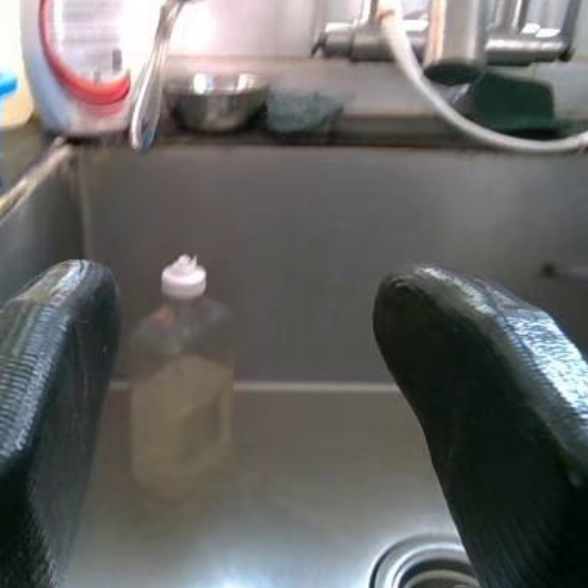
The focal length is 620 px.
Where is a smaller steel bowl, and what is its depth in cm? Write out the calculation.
Position in the image: (206, 102)
Opposite edges: (168, 103), (264, 103)
Size in pixels = 264 - 168 = 96 px
Actual size ≈ 7.3 cm
Distance from the camera = focal length * actual size / size in pixels = 620 * 7.3 / 96 = 47.1 cm
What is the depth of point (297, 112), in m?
0.459
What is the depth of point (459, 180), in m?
0.462
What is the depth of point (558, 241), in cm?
48.0
